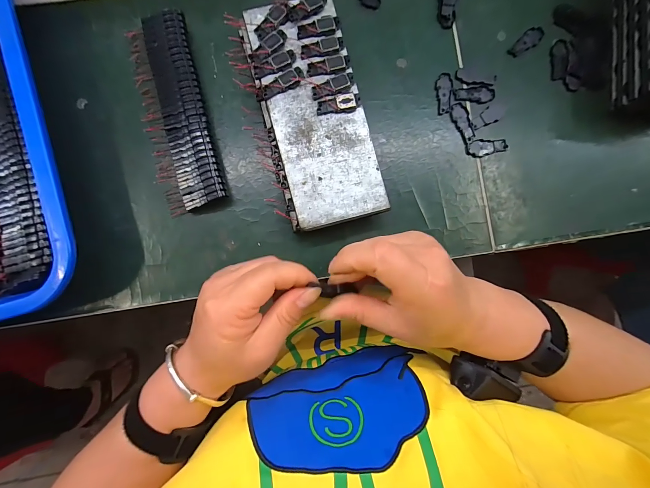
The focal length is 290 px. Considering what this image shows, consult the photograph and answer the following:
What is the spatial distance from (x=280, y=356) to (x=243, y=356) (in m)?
0.126

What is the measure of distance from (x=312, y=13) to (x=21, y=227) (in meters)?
0.296

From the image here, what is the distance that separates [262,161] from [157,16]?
16.4 cm

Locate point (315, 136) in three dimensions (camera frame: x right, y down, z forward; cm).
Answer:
(-0.8, -9.2, 25.2)

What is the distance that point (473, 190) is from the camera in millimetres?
281

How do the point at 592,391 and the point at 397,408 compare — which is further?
the point at 592,391

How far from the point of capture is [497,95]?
0.289 metres

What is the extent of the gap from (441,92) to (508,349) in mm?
237

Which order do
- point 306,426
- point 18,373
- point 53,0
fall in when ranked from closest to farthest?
point 306,426, point 53,0, point 18,373

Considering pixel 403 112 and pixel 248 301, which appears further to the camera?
pixel 403 112

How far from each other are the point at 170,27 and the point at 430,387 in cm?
37.3

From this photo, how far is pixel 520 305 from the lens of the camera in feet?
0.740

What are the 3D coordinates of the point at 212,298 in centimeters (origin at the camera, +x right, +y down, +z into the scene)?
(-7.0, 3.4, 18.3)

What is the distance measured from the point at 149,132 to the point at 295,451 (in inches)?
11.18

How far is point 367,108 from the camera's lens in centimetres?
28.5

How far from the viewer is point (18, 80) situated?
0.227 m

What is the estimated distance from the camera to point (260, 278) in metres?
0.186

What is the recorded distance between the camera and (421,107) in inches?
11.29

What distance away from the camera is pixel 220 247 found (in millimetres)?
270

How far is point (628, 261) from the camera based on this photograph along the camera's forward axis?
632mm

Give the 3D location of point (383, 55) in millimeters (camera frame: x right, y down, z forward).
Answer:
(58, -186, 291)

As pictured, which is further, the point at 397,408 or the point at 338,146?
the point at 338,146

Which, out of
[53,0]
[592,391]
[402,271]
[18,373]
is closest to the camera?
[402,271]
